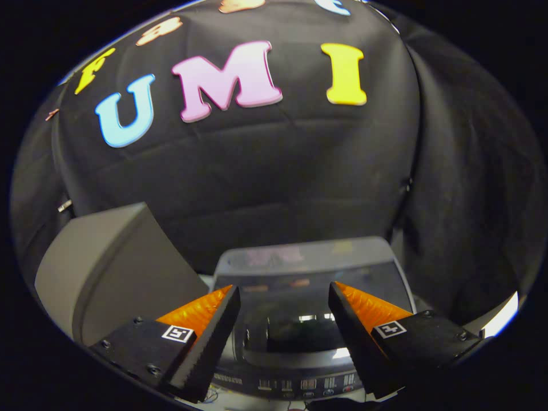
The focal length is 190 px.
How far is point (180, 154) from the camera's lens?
23.52 inches

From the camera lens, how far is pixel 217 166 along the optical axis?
637mm

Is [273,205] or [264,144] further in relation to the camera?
[273,205]

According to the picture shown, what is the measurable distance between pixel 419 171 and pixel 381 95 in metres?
0.43

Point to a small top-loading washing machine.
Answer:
(307, 342)

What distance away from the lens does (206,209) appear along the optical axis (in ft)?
2.36

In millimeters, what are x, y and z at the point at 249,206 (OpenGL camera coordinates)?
(-95, -3, -727)

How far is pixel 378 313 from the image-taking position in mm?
82

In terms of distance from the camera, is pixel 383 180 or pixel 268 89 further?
pixel 383 180

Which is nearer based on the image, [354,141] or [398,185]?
[354,141]

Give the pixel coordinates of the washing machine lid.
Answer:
(313, 268)

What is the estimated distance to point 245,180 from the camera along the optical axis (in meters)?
0.67

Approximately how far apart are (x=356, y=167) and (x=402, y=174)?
0.26 metres

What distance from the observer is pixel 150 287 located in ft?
0.65

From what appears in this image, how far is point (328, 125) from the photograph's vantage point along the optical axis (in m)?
0.58

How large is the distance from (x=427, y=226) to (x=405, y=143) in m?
0.44

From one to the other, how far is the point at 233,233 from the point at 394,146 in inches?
31.88

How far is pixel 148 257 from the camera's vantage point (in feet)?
0.70

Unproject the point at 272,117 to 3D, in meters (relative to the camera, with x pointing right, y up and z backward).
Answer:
(-0.008, 0.334, -0.559)
